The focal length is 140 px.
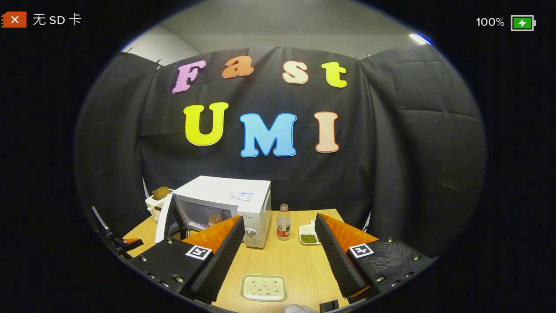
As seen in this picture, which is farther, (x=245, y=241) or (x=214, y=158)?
(x=214, y=158)

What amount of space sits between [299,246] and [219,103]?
39.34 inches

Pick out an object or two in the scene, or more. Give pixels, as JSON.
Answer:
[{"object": "shallow tray", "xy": [264, 287]}]

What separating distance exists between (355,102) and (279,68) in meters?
0.60

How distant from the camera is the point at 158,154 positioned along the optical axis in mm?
742

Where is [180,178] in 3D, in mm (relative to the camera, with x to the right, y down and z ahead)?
(-712, 151, 816)

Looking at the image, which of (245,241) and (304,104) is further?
(304,104)

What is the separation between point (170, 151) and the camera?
77.3 cm

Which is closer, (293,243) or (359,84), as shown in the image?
(293,243)

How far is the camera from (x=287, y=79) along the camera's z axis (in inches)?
31.00

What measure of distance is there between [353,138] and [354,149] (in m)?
0.09

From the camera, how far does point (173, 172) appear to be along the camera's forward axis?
2.611 feet

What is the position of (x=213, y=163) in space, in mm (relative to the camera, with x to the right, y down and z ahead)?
(-426, 31, 845)

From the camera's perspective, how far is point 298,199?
90.6 cm

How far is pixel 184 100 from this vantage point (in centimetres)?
73.6

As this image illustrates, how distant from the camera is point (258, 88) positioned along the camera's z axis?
0.78 meters

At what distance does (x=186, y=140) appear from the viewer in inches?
31.18

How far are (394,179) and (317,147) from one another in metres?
0.54
